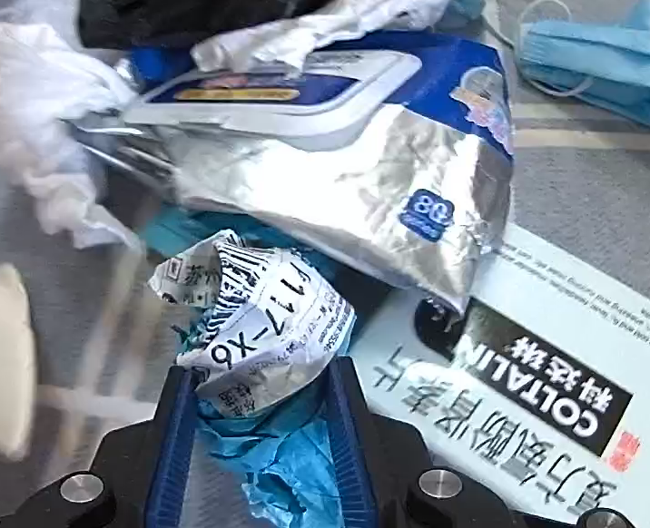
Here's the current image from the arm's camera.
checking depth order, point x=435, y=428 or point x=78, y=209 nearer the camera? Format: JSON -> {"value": "point x=435, y=428"}
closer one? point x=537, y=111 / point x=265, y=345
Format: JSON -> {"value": "point x=265, y=345"}
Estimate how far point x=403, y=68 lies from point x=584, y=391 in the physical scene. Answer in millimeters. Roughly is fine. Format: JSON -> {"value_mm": 105}
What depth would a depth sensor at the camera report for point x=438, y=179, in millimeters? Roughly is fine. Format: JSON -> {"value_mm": 140}
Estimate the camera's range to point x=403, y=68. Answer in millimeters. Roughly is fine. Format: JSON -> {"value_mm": 160}
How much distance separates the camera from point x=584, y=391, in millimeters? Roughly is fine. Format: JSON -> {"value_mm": 133}
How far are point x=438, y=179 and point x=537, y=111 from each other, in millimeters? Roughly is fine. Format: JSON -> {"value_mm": 97}
